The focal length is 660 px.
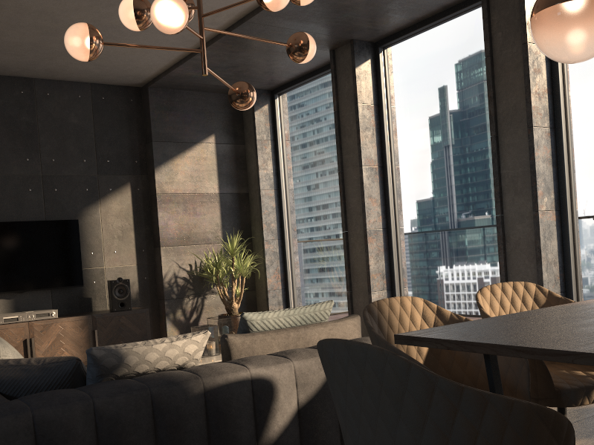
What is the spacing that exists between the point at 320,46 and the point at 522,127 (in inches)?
95.3

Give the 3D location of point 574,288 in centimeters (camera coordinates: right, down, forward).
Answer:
(202, 48, 473)

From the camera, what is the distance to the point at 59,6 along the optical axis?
5209mm

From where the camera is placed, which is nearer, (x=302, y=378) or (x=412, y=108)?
(x=302, y=378)

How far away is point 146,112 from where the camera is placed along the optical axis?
762 cm

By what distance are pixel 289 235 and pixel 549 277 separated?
12.3 feet

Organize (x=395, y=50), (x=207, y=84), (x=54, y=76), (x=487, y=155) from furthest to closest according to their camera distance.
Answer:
(x=207, y=84)
(x=54, y=76)
(x=395, y=50)
(x=487, y=155)

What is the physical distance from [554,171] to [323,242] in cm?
305

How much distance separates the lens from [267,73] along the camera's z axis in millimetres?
7291

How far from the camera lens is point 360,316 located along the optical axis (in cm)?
640

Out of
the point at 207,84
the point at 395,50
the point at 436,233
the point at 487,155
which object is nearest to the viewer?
the point at 487,155

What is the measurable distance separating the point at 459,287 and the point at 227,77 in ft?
11.5

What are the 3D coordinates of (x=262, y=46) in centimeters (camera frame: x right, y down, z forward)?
(-33, -167, 636)

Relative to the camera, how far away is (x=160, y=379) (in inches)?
98.1

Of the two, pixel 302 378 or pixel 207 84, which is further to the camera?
pixel 207 84

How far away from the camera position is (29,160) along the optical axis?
6948mm

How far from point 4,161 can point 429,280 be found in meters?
4.43

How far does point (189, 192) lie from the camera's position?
770cm

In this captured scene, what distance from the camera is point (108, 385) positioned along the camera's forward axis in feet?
7.90

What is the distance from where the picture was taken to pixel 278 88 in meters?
7.91

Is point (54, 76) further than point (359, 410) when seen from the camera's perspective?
Yes

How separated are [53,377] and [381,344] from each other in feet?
4.23

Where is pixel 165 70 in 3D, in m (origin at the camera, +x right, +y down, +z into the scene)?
(-1.39, -1.60, 7.09)
